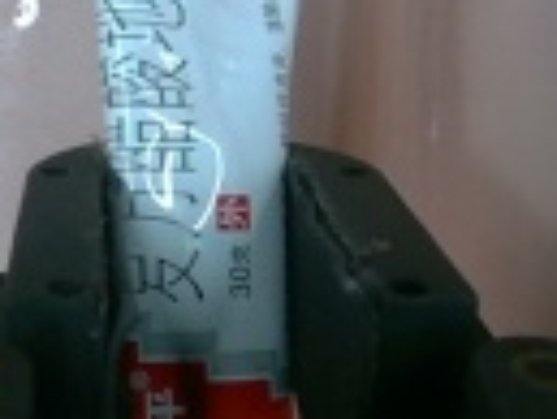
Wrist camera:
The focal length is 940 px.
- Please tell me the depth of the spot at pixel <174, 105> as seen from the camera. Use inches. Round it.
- It's about 4in away.
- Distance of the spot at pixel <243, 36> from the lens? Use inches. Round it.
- Approximately 4in.
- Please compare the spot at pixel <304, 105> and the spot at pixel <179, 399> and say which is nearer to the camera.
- The closer one is the spot at pixel <179, 399>.
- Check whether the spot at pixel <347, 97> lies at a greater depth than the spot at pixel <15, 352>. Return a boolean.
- True
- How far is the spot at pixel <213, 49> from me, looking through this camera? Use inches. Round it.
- Somewhere near 4in.
